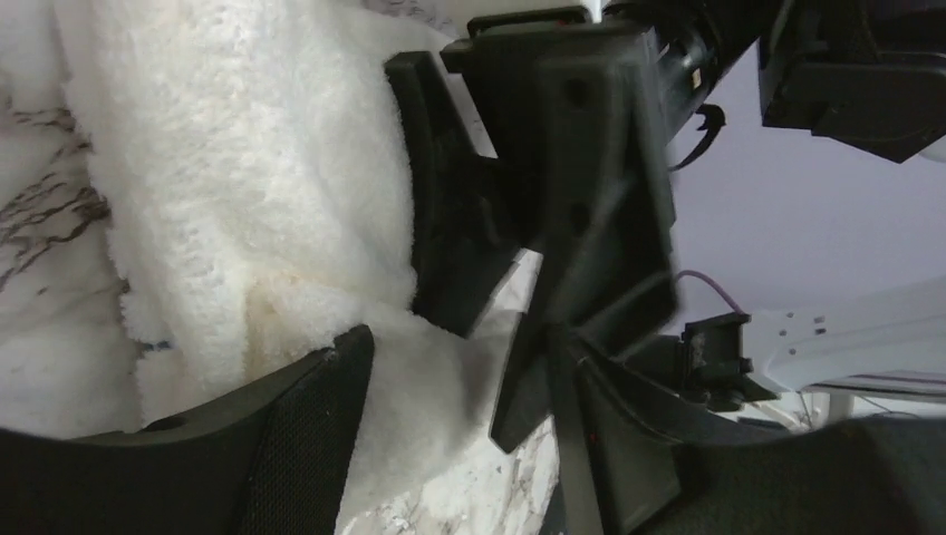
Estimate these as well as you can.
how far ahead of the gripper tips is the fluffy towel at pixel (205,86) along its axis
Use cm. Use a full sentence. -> The axial distance from the jaws to the fluffy towel at pixel (205,86) is 1.5 centimeters.
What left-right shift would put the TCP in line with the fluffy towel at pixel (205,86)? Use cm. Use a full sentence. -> I need to move sideways to line up with the fluffy towel at pixel (205,86), and the move is 5.0 centimeters left.
